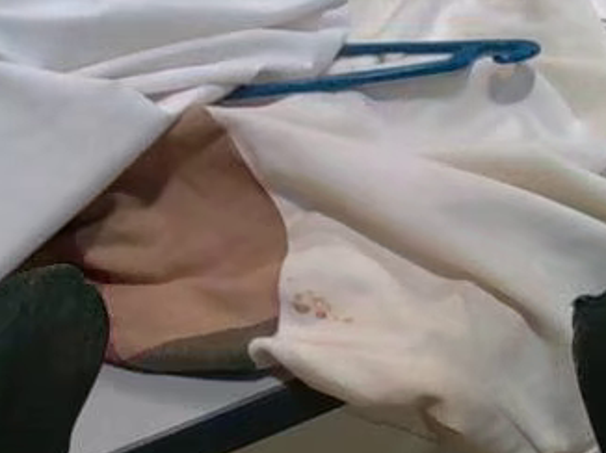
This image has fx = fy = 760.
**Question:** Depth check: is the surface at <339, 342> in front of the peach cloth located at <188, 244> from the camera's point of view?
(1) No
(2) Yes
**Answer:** 2

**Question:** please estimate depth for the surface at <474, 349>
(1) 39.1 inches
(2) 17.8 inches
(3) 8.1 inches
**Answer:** 3

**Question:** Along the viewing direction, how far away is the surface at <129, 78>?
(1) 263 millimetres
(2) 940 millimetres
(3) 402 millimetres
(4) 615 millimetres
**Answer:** 1

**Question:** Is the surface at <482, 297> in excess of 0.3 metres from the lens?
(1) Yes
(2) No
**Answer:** 2

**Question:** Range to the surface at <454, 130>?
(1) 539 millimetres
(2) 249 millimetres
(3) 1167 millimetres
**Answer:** 2

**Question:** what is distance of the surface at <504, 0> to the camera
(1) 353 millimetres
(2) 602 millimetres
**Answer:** 1

